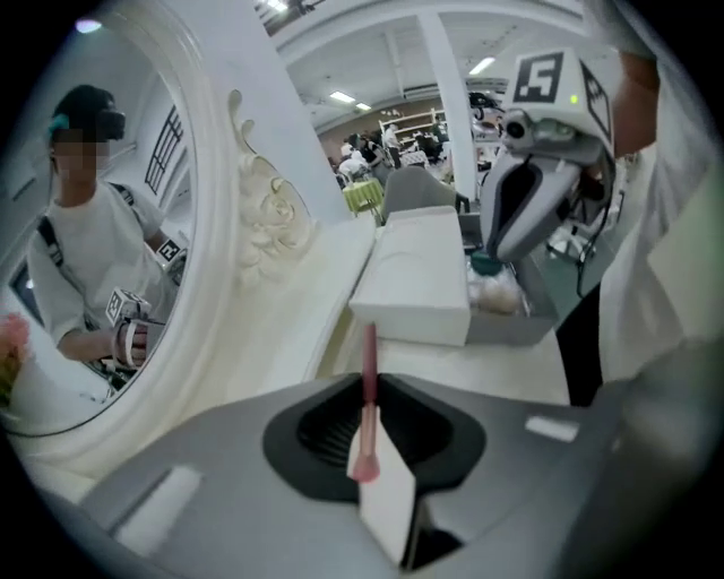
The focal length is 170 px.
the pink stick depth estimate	11.2 centimeters
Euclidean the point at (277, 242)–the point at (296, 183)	19.7 centimeters
